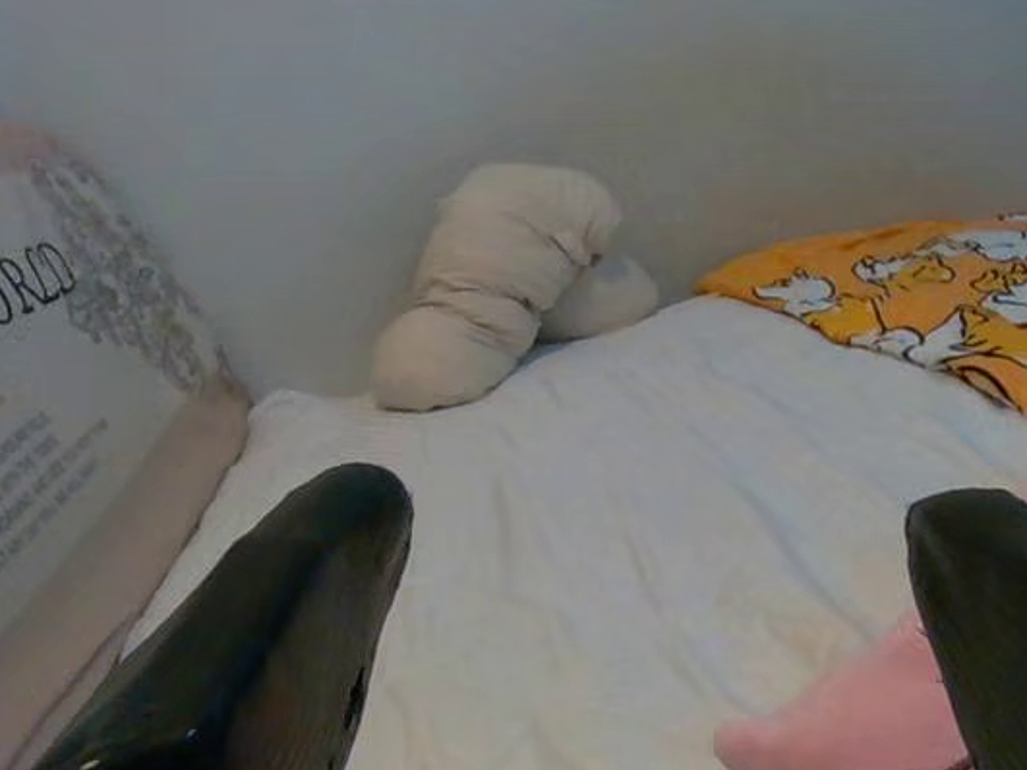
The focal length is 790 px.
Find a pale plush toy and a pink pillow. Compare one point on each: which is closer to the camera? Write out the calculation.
Pale plush toy: at (517, 269), depth ~ 102.6 cm
Pink pillow: at (840, 755), depth ~ 26.3 cm
Comparison: 26.3 < 102.6
Closer to the camera: pink pillow
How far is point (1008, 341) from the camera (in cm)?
77.4
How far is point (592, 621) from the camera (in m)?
0.531
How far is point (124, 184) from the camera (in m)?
1.035
